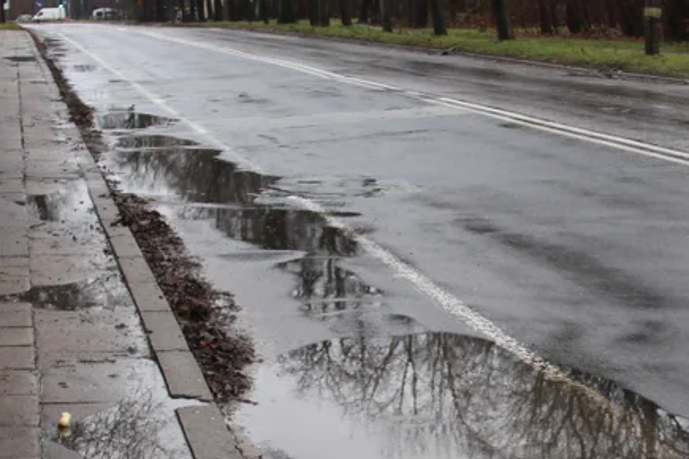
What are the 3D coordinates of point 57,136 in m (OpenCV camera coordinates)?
(-3.72, -1.19, 21.43)

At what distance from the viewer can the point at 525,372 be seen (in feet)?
25.7

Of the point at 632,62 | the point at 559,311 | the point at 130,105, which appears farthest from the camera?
the point at 632,62

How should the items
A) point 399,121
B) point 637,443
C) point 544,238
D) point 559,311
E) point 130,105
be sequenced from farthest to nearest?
point 130,105 → point 399,121 → point 544,238 → point 559,311 → point 637,443

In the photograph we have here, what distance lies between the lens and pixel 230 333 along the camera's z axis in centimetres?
930

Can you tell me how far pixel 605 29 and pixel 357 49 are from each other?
961 cm

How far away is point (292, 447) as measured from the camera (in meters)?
7.01

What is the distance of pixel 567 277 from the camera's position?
398 inches

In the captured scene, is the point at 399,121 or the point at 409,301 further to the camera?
the point at 399,121

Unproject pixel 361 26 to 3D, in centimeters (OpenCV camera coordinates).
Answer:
(78, -861, 6917)

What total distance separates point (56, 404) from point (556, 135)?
12298 millimetres

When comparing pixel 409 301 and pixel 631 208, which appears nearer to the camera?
pixel 409 301

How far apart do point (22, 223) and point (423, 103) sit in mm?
12189

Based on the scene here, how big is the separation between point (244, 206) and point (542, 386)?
7.25m

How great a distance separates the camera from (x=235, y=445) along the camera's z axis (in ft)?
22.1

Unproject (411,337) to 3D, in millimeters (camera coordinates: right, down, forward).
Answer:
(368, 600, 8862)

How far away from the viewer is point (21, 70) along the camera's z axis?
3903cm

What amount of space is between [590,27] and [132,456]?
161 ft

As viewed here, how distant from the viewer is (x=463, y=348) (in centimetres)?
848

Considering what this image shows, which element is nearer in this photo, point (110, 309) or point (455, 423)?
point (455, 423)

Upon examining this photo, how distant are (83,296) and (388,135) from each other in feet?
33.8

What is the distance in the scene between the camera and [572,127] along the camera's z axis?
19939 mm

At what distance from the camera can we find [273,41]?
182ft
